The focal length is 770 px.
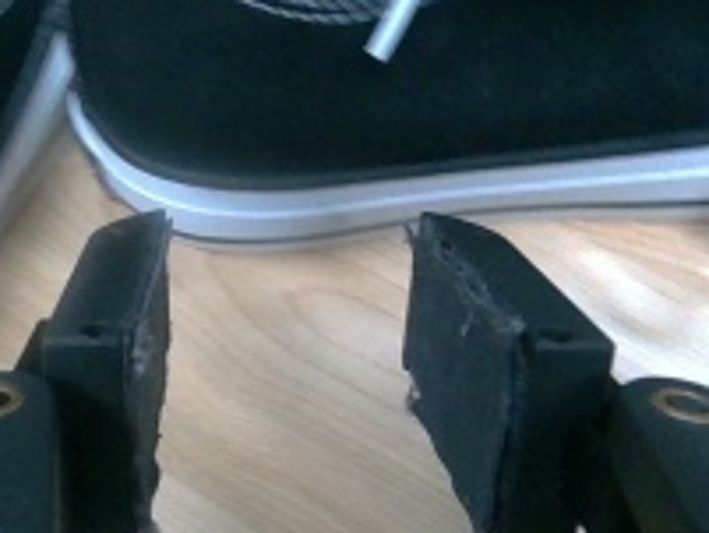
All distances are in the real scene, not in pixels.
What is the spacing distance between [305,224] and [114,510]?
9.1 centimetres

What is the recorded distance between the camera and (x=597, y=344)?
0.08 meters

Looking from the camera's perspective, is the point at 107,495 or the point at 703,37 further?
the point at 703,37

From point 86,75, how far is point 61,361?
0.283 feet

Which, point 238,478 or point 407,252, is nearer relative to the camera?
point 238,478

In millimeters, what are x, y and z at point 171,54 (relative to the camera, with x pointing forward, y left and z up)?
(127, 31, 36)

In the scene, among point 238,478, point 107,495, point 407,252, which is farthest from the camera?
point 407,252

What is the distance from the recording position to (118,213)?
7.00 inches

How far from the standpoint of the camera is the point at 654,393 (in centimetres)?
7.7

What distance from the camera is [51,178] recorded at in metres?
0.18

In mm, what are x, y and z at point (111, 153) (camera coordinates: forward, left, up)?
(149, 49, 23)

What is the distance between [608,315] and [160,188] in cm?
10.0

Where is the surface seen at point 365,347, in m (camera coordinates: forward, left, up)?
(0.171, -0.002, -0.018)

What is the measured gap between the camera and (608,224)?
0.612ft

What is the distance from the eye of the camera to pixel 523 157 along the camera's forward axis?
0.15 m

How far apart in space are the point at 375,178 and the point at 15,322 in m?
0.09

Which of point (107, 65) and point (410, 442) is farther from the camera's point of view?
point (410, 442)

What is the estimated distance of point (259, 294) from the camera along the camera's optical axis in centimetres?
17.4

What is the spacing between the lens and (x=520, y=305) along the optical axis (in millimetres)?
84

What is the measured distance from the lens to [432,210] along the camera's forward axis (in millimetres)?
163

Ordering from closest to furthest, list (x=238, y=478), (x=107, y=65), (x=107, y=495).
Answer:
(x=107, y=495), (x=107, y=65), (x=238, y=478)

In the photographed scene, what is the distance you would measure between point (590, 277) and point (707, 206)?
0.089ft
